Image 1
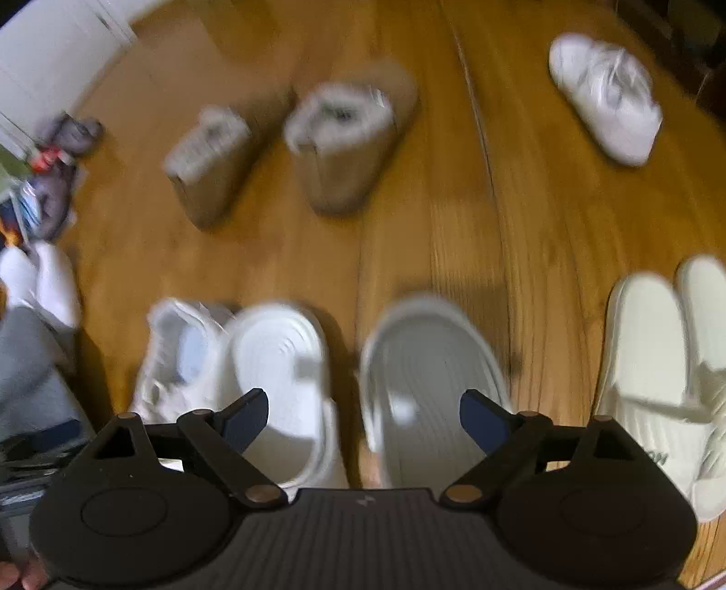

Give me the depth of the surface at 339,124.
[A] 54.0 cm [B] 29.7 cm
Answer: [B] 29.7 cm
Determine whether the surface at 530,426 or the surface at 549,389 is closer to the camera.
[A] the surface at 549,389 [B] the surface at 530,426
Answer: [B] the surface at 530,426
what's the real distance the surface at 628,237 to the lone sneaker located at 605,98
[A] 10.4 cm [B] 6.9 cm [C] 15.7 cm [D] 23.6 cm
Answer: [C] 15.7 cm
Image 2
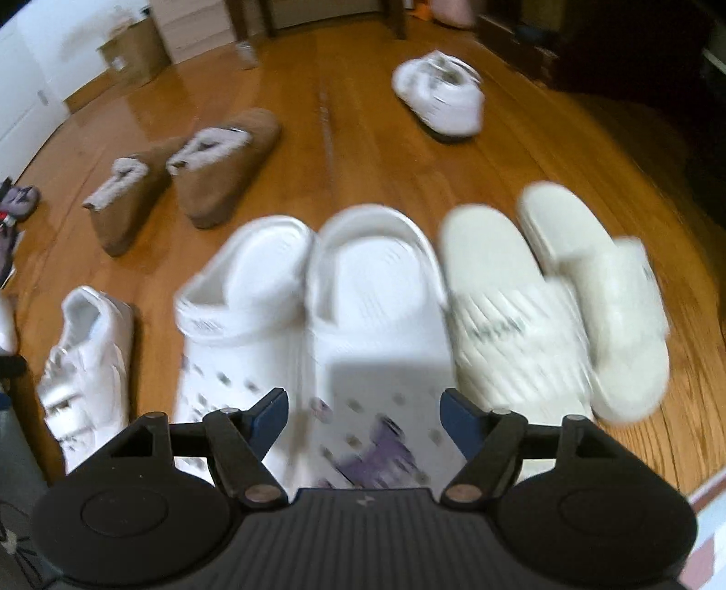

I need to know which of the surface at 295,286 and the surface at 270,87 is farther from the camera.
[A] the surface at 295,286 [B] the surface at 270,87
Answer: [B] the surface at 270,87
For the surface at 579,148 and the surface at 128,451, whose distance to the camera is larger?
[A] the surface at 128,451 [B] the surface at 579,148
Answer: [B] the surface at 579,148
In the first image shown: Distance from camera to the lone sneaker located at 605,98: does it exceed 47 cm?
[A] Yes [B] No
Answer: [B] No
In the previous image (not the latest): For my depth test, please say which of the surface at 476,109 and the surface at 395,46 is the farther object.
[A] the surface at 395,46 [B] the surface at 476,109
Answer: [A] the surface at 395,46
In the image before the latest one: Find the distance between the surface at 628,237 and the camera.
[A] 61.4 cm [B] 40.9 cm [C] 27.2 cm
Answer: [C] 27.2 cm
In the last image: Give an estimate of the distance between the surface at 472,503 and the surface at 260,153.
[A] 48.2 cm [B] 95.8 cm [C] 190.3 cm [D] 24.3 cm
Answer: [A] 48.2 cm
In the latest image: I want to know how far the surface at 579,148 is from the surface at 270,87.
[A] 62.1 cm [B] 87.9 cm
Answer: [A] 62.1 cm
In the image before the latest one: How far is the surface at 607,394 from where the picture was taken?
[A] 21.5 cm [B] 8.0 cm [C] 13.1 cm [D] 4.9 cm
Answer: [A] 21.5 cm
